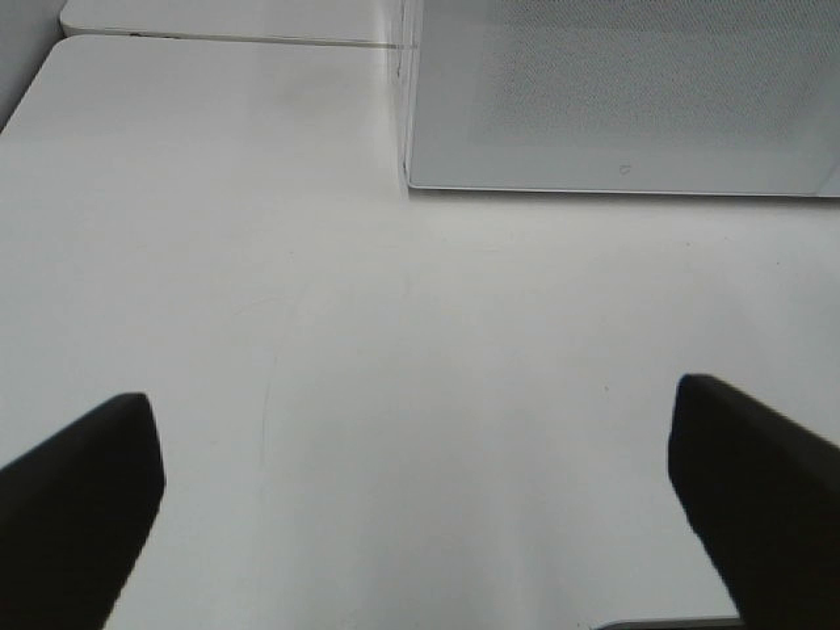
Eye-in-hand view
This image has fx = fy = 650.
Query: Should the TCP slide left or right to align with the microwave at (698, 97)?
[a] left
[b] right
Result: b
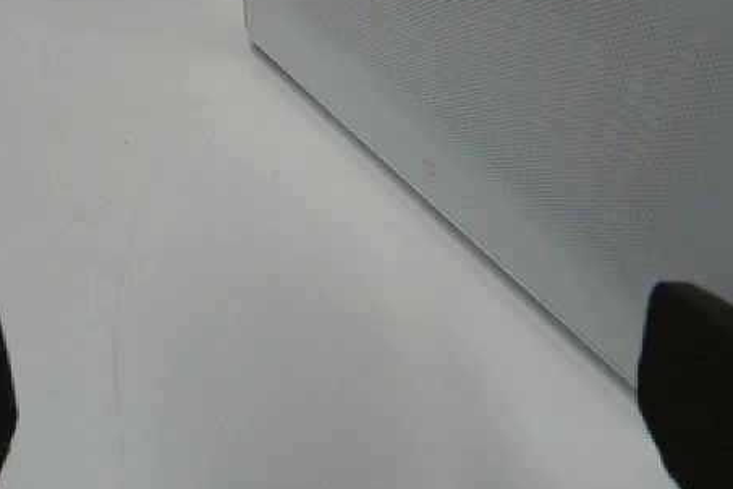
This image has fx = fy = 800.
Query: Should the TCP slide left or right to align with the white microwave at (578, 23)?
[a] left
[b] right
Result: b
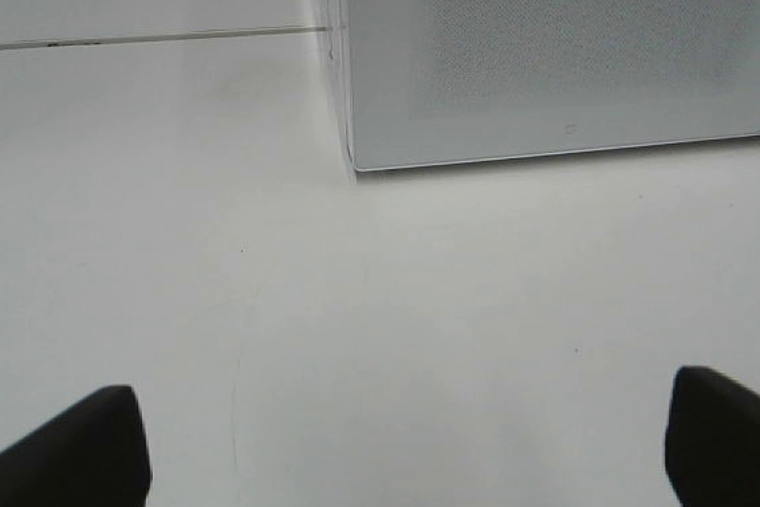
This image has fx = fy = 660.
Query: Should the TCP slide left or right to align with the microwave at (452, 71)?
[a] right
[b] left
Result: a
